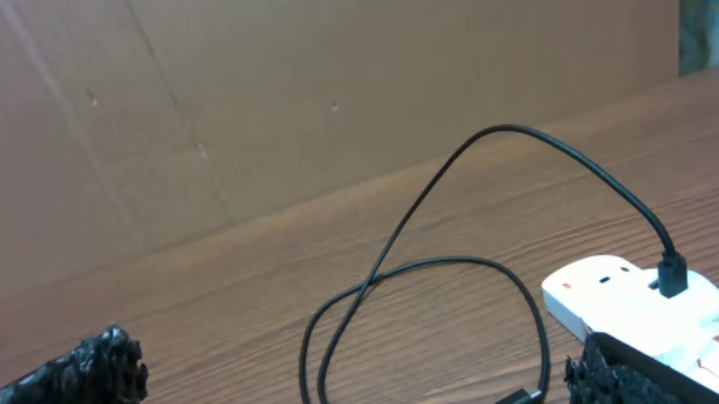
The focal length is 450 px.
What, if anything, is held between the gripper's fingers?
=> Nothing appears to be held
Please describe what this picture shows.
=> A black cable loops over a brown wood-grain surface and plugs into a white device on the right, with a plain brownish panel behind and two dark gripper fingertips at the lower edge.
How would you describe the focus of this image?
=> The image is slightly soft overall, with the background panel lacking fine detail.
Which has the larger depth value, the point at (223, 275) or the point at (193, 177)?
=> the point at (193, 177)
Check the photo: how much farther is the point at (529, 287) than the spot near (638, 298)?
=> 11.1 cm
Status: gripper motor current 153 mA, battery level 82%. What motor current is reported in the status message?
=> 153 mA
